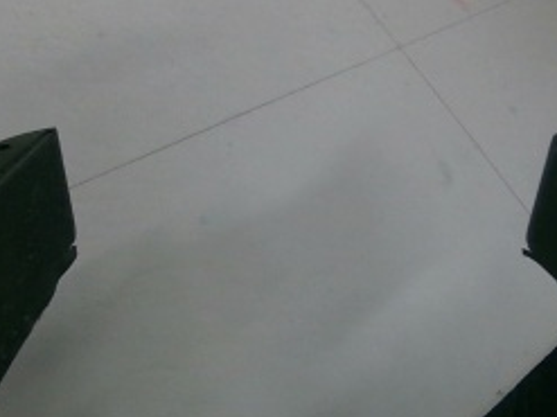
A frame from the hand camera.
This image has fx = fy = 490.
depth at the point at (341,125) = 15.7 cm
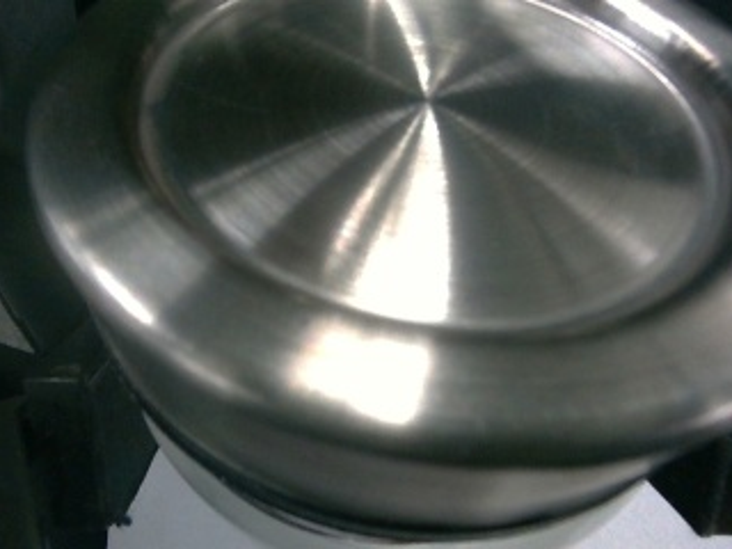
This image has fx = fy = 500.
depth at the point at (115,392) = 7.0 cm
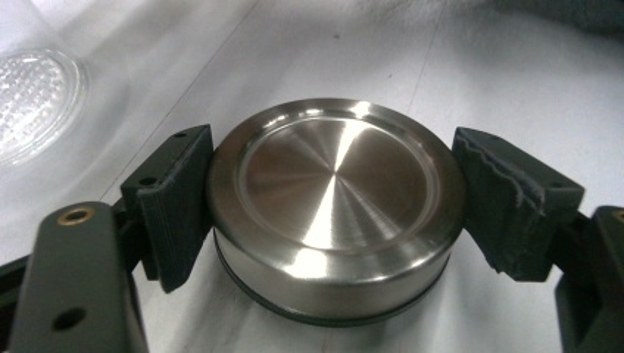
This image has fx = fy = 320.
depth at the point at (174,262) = 7.6 cm
